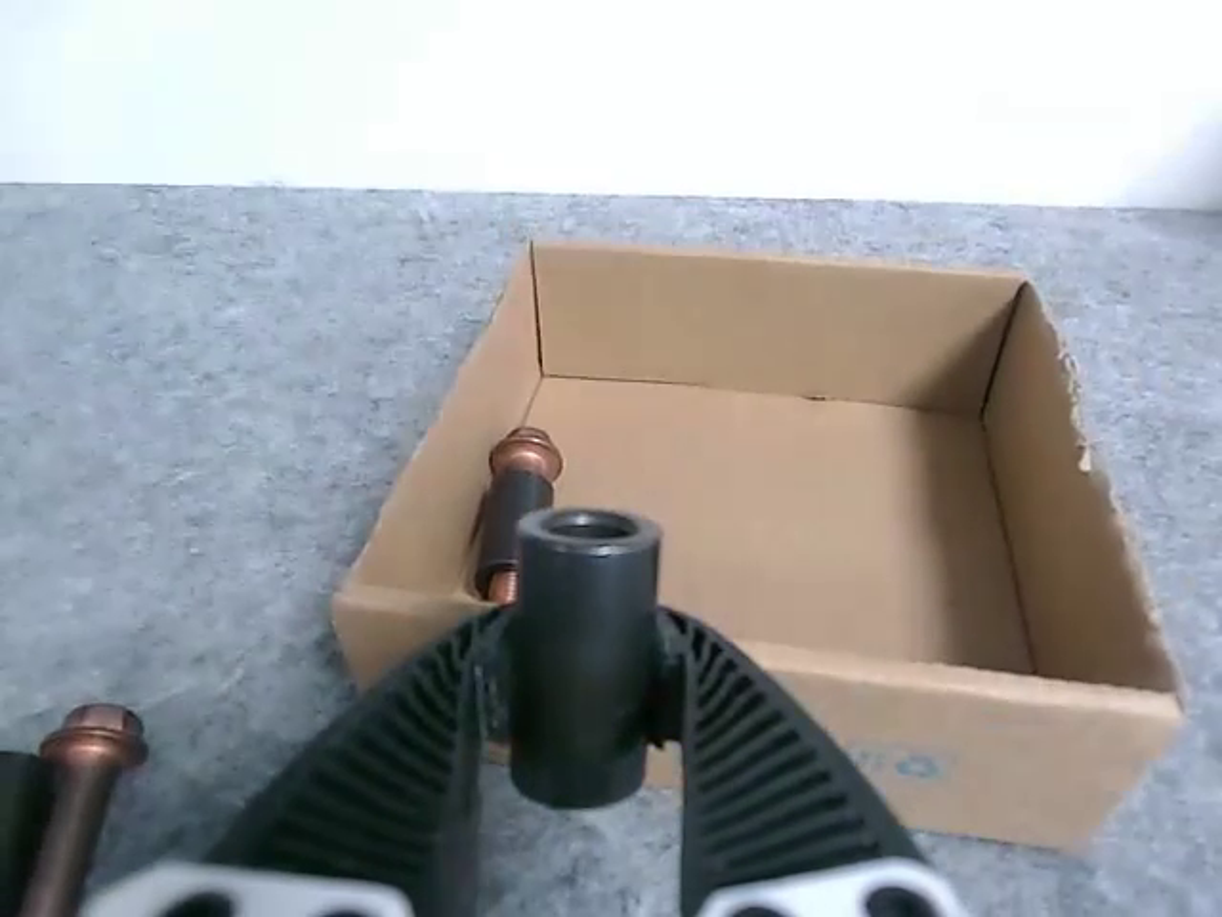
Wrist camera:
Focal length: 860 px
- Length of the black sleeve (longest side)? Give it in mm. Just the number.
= 40
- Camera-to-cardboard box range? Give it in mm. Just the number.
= 200
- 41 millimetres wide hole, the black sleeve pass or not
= yes
